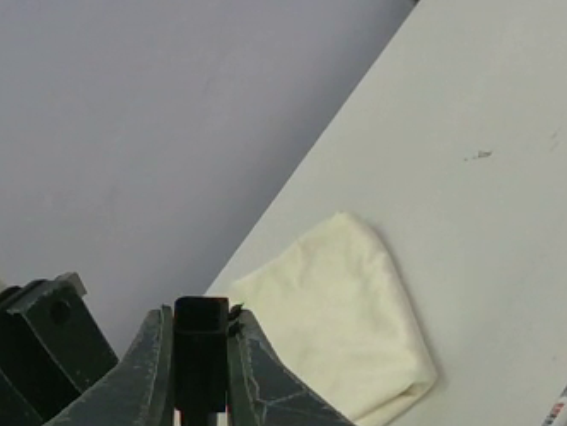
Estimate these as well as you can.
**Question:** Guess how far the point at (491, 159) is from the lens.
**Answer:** 0.620 m

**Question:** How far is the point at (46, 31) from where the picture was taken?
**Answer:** 0.714 m

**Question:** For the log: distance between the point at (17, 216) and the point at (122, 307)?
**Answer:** 0.172 m

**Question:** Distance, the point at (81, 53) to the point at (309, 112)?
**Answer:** 0.316 m

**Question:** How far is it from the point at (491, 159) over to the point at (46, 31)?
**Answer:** 0.477 m

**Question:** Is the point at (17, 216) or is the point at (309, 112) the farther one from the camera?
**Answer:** the point at (309, 112)

